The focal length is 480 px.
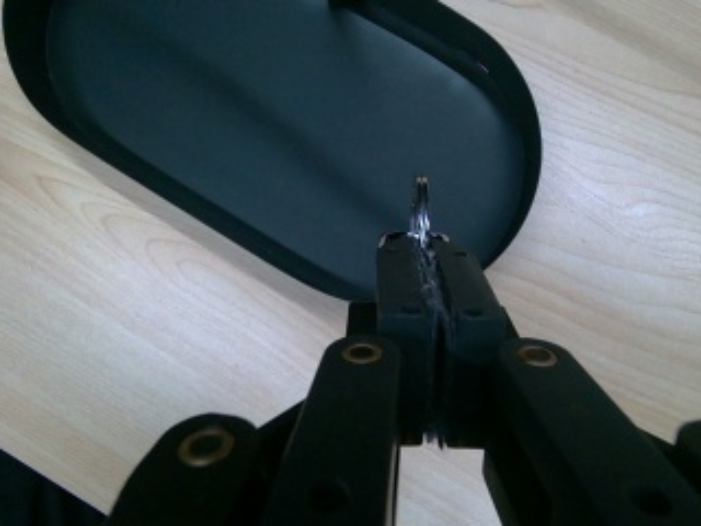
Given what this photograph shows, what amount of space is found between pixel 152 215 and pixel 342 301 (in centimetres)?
11.8

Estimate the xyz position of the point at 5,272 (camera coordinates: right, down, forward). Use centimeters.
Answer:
(-19.5, 0.6, 28.1)

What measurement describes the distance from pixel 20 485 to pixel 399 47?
1.168 feet

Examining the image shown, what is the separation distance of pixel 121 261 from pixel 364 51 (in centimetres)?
17.9

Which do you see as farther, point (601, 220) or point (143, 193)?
point (143, 193)

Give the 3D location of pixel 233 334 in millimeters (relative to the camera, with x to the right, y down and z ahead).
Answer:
(-63, 39, 265)

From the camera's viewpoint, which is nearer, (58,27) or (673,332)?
(673,332)

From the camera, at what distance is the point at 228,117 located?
0.27 m

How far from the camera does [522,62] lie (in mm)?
258

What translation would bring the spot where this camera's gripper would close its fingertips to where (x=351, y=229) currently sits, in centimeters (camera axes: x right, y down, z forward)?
(-1.5, -2.5, 14.8)

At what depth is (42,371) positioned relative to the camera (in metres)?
0.28

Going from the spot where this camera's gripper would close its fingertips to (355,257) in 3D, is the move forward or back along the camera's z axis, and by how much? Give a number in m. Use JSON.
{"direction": "forward", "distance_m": 0.147}

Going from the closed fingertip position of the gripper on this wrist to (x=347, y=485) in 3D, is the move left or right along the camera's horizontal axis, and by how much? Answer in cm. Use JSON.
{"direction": "left", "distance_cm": 1.7}

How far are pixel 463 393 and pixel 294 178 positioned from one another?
0.20 m

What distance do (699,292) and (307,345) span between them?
0.21 m

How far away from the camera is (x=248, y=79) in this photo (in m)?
0.27

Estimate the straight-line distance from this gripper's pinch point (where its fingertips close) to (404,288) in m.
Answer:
0.02

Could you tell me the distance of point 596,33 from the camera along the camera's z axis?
0.834ft

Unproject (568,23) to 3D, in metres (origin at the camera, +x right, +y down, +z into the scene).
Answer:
(0.122, -0.134, 0.256)

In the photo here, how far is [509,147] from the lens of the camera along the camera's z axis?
253mm

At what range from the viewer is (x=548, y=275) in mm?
249

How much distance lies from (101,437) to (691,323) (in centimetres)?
32.4

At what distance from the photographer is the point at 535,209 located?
25.2 cm

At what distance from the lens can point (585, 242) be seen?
248 millimetres
